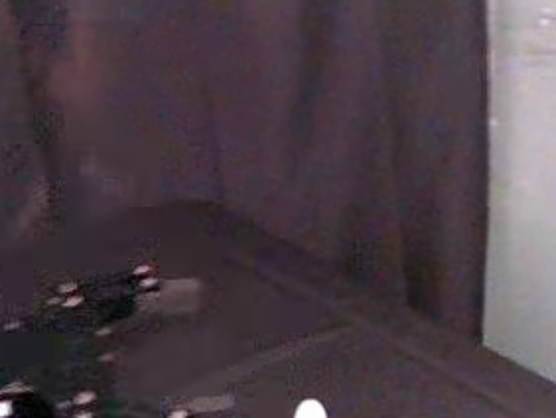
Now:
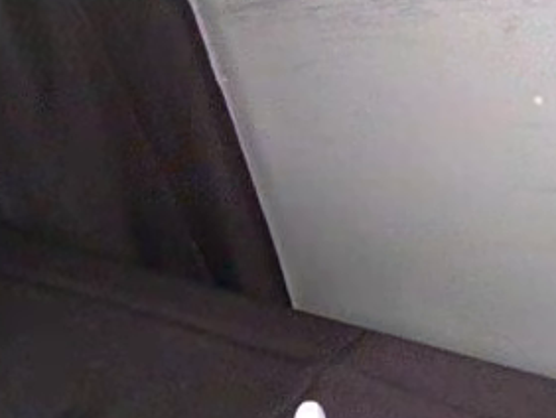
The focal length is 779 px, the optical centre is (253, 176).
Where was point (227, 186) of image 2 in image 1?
[461, 234]
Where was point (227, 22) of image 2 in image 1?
[523, 63]
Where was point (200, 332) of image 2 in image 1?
[497, 406]
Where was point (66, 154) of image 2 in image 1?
[305, 151]
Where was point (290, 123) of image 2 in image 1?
out of view
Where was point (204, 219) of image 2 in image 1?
[421, 261]
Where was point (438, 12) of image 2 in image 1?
out of view
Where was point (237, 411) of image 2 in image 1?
out of view
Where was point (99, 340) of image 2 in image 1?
[363, 374]
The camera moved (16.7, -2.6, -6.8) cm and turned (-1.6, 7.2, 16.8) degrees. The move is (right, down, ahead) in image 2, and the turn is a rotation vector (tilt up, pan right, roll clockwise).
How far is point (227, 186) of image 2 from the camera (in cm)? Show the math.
Same point in image 1: (461, 234)
Lens distortion: small
Corrected for the turn = (461, 234) rotated by (1.6, -7.2, -16.8) degrees = (365, 164)
Disparity in x = 365 - 227 = 138 px
Pixels from centre = 365 - 253 = 112 px
Depth = (focal length * move right - pixels from centre * move ahead) / disparity = (779 * 16.7 - 112 * (-6.8)) / 138 = (13009.3 - (-761.6)) / 138 = 13770.9 / 138 = 99.8 cm
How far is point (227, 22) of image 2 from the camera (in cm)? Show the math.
Same point in image 1: (523, 63)
Lens distortion: small
Corrected for the turn = (523, 63) rotated by (1.6, -7.2, -16.8) degrees = (374, -13)
Disparity in x = 374 - 227 = 147 px
Pixels from centre = 374 - 253 = 121 px
Depth = (focal length * move right - pixels from centre * move ahead) / disparity = (779 * 16.7 - 121 * (-6.8)) / 147 = (13009.3 - (-822.8)) / 147 = 13832.1 / 147 = 94.1 cm
